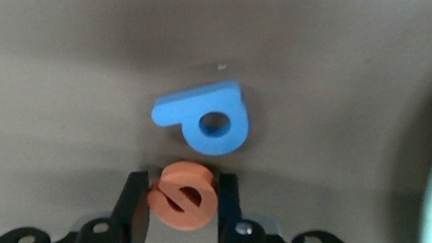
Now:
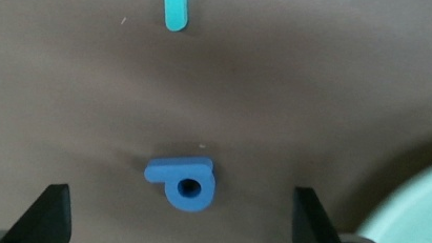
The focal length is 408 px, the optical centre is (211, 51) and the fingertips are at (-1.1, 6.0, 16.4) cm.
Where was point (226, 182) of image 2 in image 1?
[261, 109]
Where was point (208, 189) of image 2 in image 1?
[240, 121]
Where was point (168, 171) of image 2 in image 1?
[183, 108]
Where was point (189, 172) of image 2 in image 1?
[210, 104]
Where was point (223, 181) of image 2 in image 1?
[257, 107]
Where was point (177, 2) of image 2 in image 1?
out of view
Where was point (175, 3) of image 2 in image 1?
out of view
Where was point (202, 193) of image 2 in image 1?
[233, 127]
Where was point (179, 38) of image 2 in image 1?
out of view
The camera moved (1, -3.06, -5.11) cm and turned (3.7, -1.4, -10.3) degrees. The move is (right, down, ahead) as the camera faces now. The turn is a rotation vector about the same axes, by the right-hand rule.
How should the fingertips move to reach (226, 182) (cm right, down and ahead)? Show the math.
Same point in image 1: (261, 109)
Lens distortion: small
Corrected for the turn = (261, 109) rotated by (-3.7, 1.4, 10.3) degrees = (258, 145)
Shift in y = 145 - 182 = -37 px
Pixels from centre = 145 - 51 = 94 px
Depth = (focal length × move down - pixels from centre × move ahead) / shift = (408 × (-3.06) - 94 × (-5.11)) / (-37) = (-1248.48 - (-480.34)) / (-37) = -768.14 / (-37) = 20.8 cm
Right of the camera = (x - centre x) × depth / focal length = (226 - 211) × 20.8 / 408 = 0.8 cm
Down from the camera = (y - centre y) × depth / focal length = (182 - 51) × 20.8 / 408 = 6.7 cm
Offset = (right, down, depth) - fingertips = (0.8, 6.7, 20.8) - (-1.1, 6.0, 16.4) = (1.9, 0.7, 4.4) cm
Is that point where the fingertips would close? no
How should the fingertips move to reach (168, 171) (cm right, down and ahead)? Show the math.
Same point in image 1: (183, 108)
Lens distortion: small
Corrected for the turn = (183, 108) rotated by (-3.7, 1.4, 10.3) degrees = (181, 130)
Shift in y = 130 - 171 = -41 px
Pixels from centre = 130 - 51 = 79 px
Depth = (focal length × move down - pixels from centre × move ahead) / shift = (408 × (-3.06) - 79 × (-5.11)) / (-41) = (-1248.48 - (-403.69)) / (-41) = -844.79 / (-41) = 20.6 cm
Right of the camera = (x - centre x) × depth / focal length = (168 - 211) × 20.6 / 408 = -2.2 cm
Down from the camera = (y - centre y) × depth / focal length = (171 - 51) × 20.6 / 408 = 6.1 cm
Offset = (right, down, depth) - fingertips = (-2.2, 6.1, 20.6) - (-1.1, 6.0, 16.4) = (-1.1, 0.1, 4.2) cm
Is that point where the fingertips would close? no
